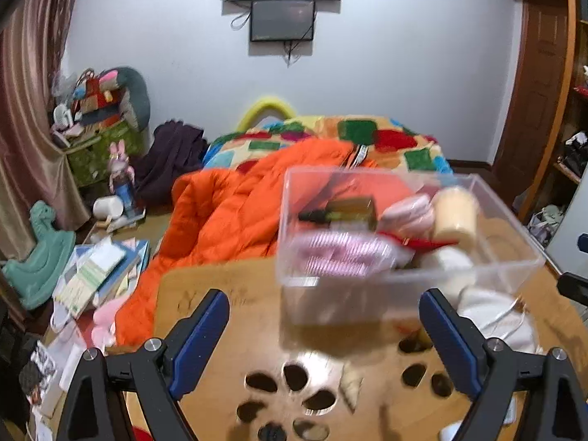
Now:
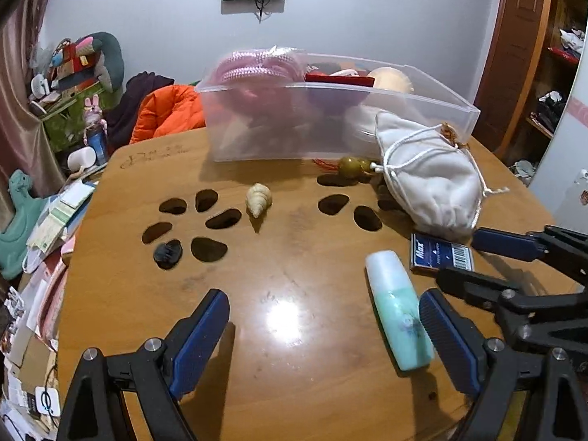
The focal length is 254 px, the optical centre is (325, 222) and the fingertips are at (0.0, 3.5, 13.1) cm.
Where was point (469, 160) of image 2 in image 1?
[530, 326]
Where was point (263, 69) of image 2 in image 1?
[354, 268]
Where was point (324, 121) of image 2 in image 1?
[404, 287]
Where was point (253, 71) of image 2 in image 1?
[345, 271]
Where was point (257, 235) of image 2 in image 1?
[353, 416]
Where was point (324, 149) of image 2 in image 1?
[401, 309]
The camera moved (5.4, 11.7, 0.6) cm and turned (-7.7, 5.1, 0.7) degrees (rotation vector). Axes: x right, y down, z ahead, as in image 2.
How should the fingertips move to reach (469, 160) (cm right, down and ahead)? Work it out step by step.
Match in image 1: (530, 326)
Lens distortion: too large to triangulate
Estimated depth ≈ 17.6 cm
Right of the camera ≈ 11.6 cm
Down from the camera ≈ -4.9 cm
Offset = (right, down, depth) - fingertips = (11.6, -4.9, 17.6) - (0.0, 3.5, 13.1) = (11.6, -8.4, 4.5) cm
Between the fingers? no
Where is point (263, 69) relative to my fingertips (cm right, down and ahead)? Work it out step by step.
Match in image 1: (354, 268)
Lens distortion: too large to triangulate
Estimated depth ≈ 15.4 cm
Right of the camera ≈ -4.4 cm
Down from the camera ≈ -10.9 cm
Offset = (right, down, depth) - fingertips = (-4.4, -10.9, 15.4) - (0.0, 3.5, 13.1) = (-4.4, -14.4, 2.3) cm
Between the fingers? no
